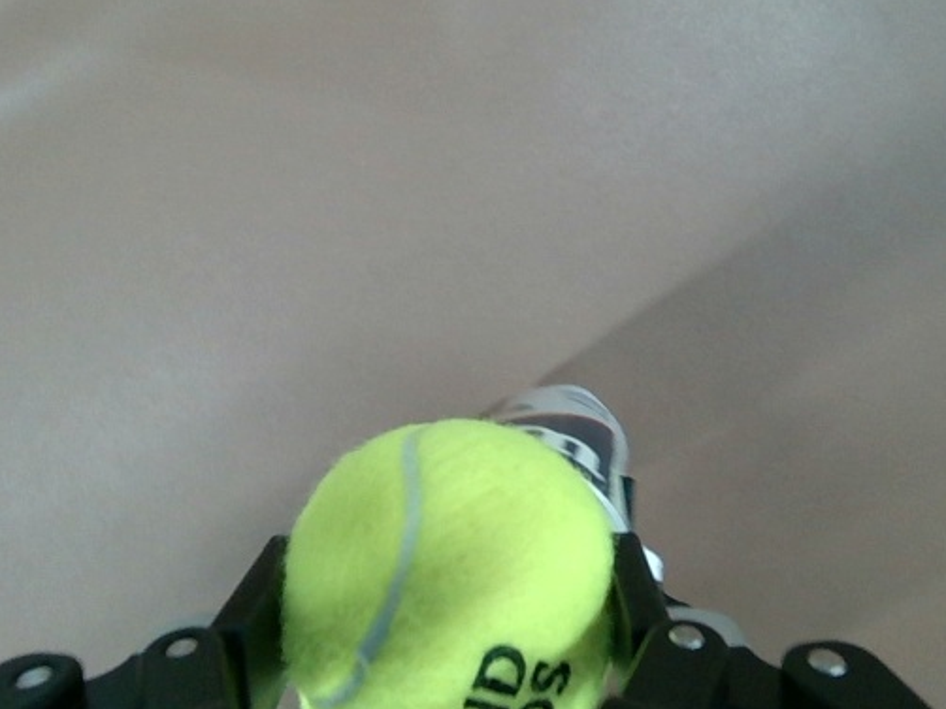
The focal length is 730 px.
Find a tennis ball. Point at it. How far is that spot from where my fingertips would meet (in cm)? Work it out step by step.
Where the fingertips would meet: pixel (454, 562), depth ≈ 16.4 cm
Tennis ball: pixel (453, 549), depth ≈ 11.9 cm
Forward = object depth - fingertip depth = 11.9 - 16.4 = -4.5 cm
Right of the fingertips ≈ 0.3 cm
Down from the fingertips ≈ -1.8 cm
Total distance = √(forward² + right² + down²) = √((-4.5)² + 0.3² + (-1.8)²) = 4.9 cm
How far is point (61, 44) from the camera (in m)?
0.42
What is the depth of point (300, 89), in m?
0.42
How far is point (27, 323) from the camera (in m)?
0.44
